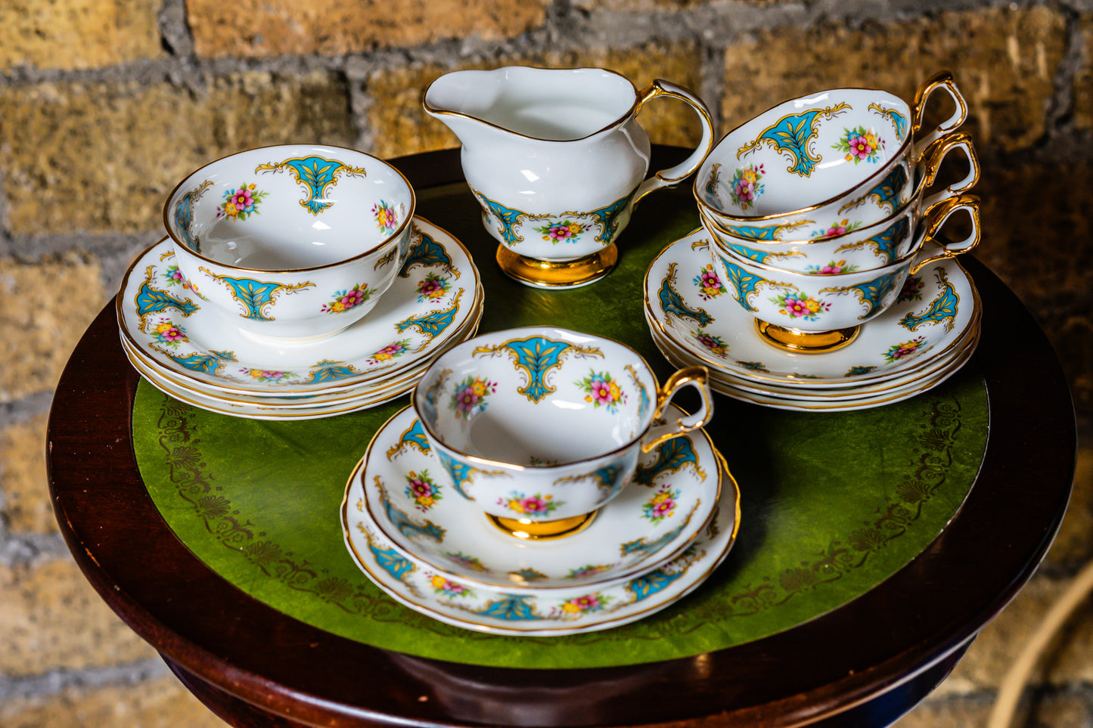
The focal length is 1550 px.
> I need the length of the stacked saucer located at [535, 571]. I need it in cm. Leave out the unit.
15.2
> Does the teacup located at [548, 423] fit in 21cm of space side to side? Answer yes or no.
yes
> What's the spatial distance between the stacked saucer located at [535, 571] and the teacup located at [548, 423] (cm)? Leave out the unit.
8.0
